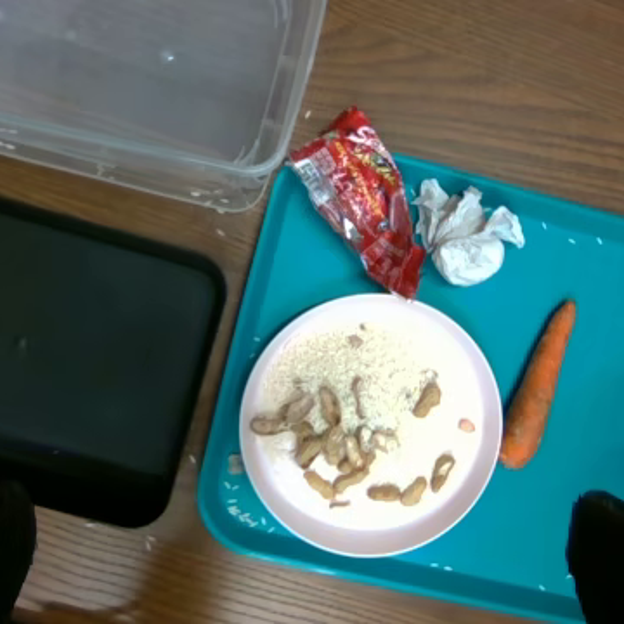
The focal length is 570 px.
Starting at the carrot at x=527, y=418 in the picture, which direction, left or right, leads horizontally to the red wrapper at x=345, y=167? left
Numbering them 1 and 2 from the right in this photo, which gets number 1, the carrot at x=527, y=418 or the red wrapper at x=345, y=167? the carrot
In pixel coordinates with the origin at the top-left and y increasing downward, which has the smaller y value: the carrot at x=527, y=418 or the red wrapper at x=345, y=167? the red wrapper
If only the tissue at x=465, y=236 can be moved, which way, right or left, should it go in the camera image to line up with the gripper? left
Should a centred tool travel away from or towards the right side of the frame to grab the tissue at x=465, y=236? towards
